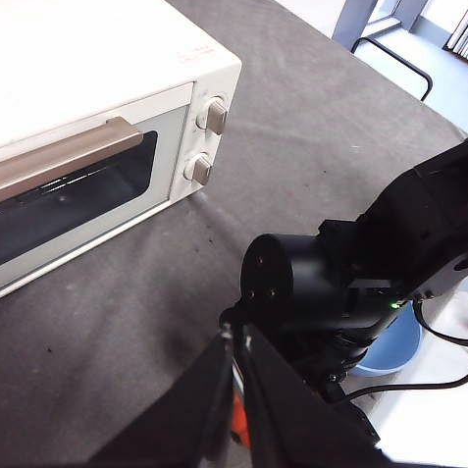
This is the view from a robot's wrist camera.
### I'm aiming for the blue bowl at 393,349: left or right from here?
Right

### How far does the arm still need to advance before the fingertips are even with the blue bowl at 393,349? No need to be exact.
29 cm

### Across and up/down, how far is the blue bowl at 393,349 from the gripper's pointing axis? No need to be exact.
Right by 17 cm / down by 21 cm

